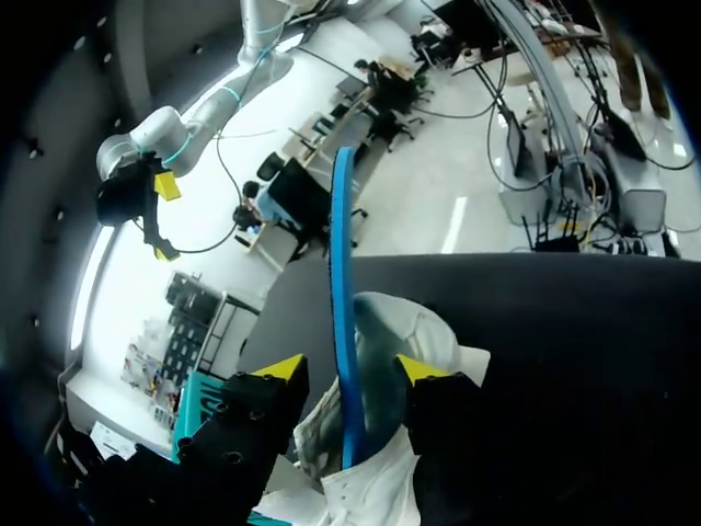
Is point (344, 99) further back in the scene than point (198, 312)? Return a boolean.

true

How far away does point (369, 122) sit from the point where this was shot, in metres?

3.39

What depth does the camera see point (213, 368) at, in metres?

2.49

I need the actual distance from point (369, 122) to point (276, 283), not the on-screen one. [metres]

3.73

